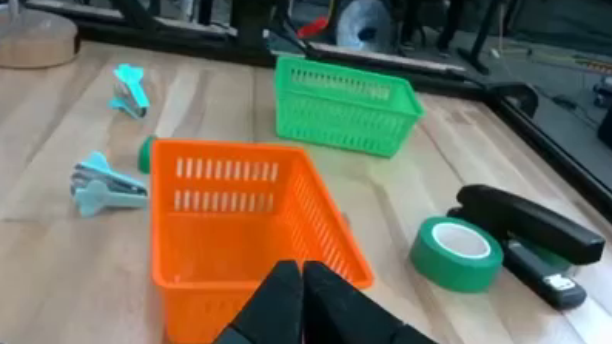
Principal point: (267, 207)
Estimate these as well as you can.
**Question:** Give the black stapler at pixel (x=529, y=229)'s coordinates in the camera frame, in centimeters, with axes x right, y down, z forward.
**Answer:** (20.2, 1.8, 37.6)

**Question:** What is the position of the green tape roll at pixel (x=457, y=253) expressed in the camera frame? Axes: x right, y down, z forward. Answer in centimeters.
**Answer:** (13.6, 3.4, 34.9)

